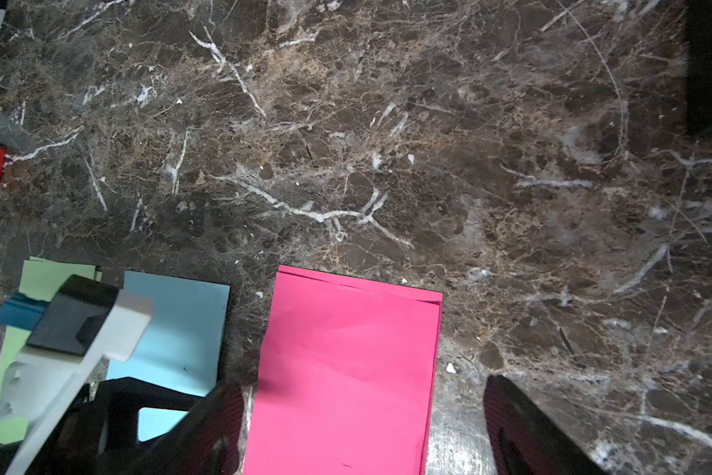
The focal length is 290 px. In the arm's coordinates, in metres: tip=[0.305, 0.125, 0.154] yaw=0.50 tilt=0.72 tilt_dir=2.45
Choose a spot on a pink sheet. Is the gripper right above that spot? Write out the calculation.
Pink sheet: at (347, 354)
Going straight down, the gripper lands at: (417, 328)
Gap right in the image ≈ -0.059 m
Gap up in the image ≈ -0.022 m
Image right, in the arm's axes = (cos(yaw), sin(yaw)) = (cos(0.50), sin(0.50)) = (0.878, 0.479)
Image up, in the arm's axes = (-sin(yaw), cos(yaw)) = (-0.479, 0.878)
Move = gap right × image right + gap up × image up = -0.059 × (0.878, 0.479) + (-0.022) × (-0.479, 0.878) = (-0.041, -0.048) m
Goal = tip + move = (0.305, 0.125) + (-0.041, -0.048) = (0.264, 0.077) m
Length of the move = √((-0.041)² + (-0.048)²) = 0.063 m
Lined up (within 0.02 m)? 0.063 ≥ 0.02, so no
